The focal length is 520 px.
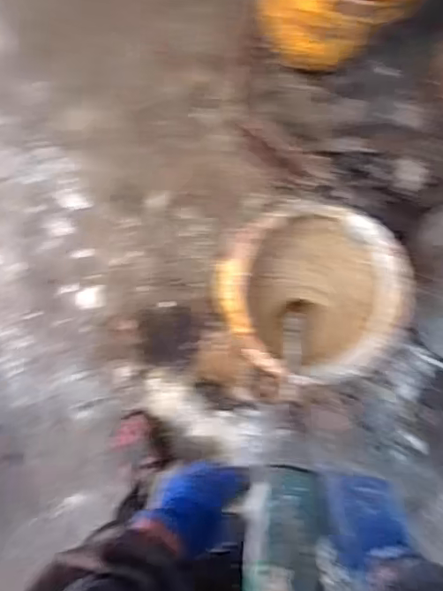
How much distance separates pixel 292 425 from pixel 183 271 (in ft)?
1.413

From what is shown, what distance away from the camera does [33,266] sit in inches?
45.78

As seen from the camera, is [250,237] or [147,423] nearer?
[250,237]

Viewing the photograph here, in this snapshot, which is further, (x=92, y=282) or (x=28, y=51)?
(x=28, y=51)

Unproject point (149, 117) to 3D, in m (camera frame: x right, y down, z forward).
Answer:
(-0.179, -0.442, 1.247)

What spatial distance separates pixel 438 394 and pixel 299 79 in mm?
828

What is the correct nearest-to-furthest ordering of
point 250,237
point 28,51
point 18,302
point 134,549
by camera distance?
point 134,549
point 250,237
point 18,302
point 28,51

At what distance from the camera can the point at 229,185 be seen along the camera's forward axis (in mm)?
1252

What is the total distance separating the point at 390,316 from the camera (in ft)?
3.098

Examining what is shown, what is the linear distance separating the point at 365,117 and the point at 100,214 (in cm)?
67.5

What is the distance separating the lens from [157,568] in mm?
485

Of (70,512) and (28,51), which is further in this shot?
(28,51)

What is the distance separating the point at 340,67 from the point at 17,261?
0.879 meters

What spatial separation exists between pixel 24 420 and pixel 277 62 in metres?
1.023

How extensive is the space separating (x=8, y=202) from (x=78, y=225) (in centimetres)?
16.1

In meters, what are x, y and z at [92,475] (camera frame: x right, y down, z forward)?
(-0.285, 0.391, 1.180)

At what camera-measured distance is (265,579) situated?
57.3cm

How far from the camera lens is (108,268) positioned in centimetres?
117.4

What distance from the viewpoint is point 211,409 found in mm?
1230

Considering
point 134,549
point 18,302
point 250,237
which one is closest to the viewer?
point 134,549

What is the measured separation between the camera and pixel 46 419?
1.193 metres

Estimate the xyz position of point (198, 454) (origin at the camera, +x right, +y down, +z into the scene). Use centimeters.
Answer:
(-5.4, 35.5, 121.4)

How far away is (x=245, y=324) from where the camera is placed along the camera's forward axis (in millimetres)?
894
